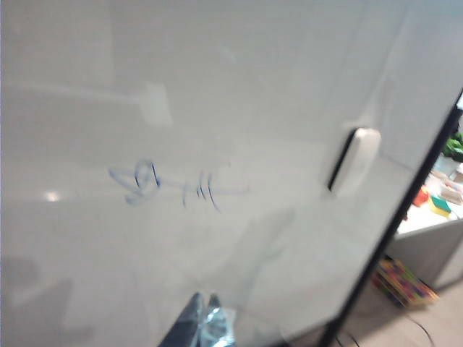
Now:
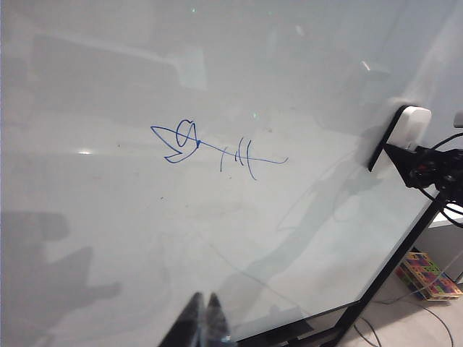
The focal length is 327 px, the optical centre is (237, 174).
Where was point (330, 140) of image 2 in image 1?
[288, 166]
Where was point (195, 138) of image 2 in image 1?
[155, 177]
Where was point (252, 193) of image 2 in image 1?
[218, 223]
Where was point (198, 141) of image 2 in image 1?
[158, 179]
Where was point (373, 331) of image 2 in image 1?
[356, 343]
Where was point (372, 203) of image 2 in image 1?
[337, 221]
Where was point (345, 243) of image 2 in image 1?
[316, 262]
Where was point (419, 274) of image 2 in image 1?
[397, 283]
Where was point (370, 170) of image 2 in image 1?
[330, 190]
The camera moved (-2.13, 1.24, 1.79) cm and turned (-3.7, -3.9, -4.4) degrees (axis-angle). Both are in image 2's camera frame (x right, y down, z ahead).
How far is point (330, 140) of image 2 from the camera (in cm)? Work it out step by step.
In image 1: (288, 166)
Lens distortion: small
Corrected for the turn = (288, 166) rotated by (3.7, 3.9, 4.4) degrees = (313, 149)
Disparity in x = 313 - 330 = -17 px
Pixels from centre = 313 - 237 = 76 px
Depth = (focal length * move right - pixels from centre * move ahead) / disparity = (327 * (-2.13) - 76 * 1.79) / (-17) = (-696.51 - 136.04) / (-17) = -832.55 / (-17) = 49.0 cm
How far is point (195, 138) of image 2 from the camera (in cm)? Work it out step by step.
In image 1: (155, 177)
Lens distortion: small
Corrected for the turn = (155, 177) rotated by (3.7, 3.9, 4.4) degrees = (179, 151)
Disparity in x = 179 - 195 = -16 px
Pixels from centre = 179 - 237 = -58 px
Depth = (focal length * move right - pixels from centre * move ahead) / disparity = (327 * (-2.13) - (-58) * 1.79) / (-16) = (-696.51 - (-103.82)) / (-16) = -592.69 / (-16) = 37.0 cm
